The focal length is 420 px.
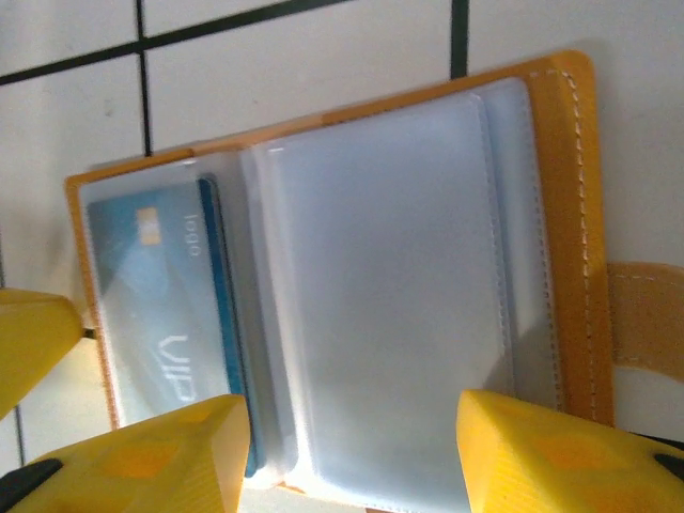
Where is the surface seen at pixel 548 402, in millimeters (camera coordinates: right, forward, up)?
(43, 88, -30)

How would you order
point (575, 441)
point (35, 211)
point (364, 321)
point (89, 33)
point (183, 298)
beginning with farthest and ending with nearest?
1. point (35, 211)
2. point (89, 33)
3. point (183, 298)
4. point (364, 321)
5. point (575, 441)

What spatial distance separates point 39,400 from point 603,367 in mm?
219

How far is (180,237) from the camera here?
121 mm

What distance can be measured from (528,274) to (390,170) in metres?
0.036

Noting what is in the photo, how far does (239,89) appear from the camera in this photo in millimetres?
119

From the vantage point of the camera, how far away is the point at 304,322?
108 mm

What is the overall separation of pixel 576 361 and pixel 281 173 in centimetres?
7.9

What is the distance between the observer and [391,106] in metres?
0.100

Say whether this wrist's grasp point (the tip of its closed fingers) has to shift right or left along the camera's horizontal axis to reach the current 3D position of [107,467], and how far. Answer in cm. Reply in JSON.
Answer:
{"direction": "left", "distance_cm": 3.9}

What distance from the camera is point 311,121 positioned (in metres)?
0.110

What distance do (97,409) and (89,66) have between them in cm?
13.0

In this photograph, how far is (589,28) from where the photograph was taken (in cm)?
8.1

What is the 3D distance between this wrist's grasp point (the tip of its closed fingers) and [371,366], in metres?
0.013

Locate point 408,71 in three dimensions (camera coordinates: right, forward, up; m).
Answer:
(0.016, 0.097, 0.044)

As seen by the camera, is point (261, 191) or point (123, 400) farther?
point (123, 400)

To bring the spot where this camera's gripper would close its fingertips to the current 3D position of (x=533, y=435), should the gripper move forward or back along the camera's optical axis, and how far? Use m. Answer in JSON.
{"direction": "back", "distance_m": 0.023}

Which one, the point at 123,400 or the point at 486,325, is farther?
the point at 123,400

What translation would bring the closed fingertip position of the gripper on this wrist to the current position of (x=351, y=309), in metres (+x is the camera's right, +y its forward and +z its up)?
(0.000, 0.009, 0.023)

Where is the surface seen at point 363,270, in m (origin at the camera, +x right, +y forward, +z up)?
(0.005, 0.099, -0.002)

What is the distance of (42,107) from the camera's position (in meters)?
0.160

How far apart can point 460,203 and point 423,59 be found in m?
0.035

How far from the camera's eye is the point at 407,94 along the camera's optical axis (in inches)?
3.84

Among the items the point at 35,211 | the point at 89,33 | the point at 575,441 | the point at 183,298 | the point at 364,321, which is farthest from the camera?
the point at 35,211

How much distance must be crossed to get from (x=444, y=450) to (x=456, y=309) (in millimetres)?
33

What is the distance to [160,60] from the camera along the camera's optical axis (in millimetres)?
131

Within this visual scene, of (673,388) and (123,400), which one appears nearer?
(673,388)
